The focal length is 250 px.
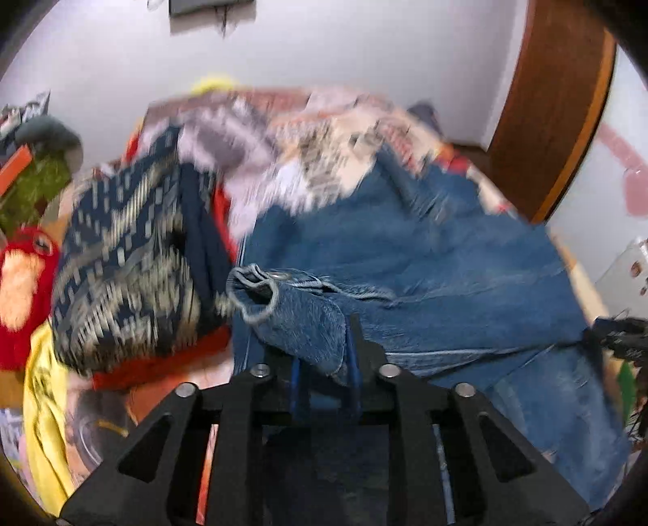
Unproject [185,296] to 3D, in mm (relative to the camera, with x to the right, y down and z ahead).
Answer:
(-93, 24, 146)

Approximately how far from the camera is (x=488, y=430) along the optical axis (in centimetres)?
4.6

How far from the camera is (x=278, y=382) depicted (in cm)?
7.5

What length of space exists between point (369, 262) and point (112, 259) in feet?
0.79

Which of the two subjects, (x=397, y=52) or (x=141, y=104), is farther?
(x=397, y=52)

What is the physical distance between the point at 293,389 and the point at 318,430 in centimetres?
9.3

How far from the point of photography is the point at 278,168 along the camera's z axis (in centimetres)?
41.1

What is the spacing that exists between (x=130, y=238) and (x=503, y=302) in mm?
359

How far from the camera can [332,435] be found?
0.13 meters

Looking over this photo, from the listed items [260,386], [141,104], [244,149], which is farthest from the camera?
[141,104]

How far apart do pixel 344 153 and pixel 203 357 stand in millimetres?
375

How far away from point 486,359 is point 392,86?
1569mm

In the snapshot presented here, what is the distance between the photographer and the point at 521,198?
1.50m

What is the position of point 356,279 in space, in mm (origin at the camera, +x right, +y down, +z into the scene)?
(27, 15, 210)

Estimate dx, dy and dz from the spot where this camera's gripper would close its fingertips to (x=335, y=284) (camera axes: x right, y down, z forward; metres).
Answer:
(0.009, -0.016, 0.074)

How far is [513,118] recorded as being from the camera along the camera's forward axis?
1310 millimetres

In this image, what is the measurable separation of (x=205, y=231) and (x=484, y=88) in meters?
2.18

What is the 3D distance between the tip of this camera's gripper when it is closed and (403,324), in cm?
7.6

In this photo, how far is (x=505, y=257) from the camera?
251 millimetres

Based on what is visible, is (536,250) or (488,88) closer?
(536,250)

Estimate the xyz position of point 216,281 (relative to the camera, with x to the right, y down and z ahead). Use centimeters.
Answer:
(-9.3, 1.7, 20.0)

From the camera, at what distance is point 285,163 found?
0.42 m

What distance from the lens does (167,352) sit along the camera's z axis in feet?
0.58

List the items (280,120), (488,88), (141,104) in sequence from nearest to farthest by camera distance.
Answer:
(280,120), (141,104), (488,88)

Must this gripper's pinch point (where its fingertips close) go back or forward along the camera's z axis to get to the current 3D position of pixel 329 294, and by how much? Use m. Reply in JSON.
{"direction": "forward", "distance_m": 0.060}

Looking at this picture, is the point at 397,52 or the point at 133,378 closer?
the point at 133,378

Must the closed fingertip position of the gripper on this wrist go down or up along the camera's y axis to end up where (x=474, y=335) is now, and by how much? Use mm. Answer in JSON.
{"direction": "down", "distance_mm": 24}
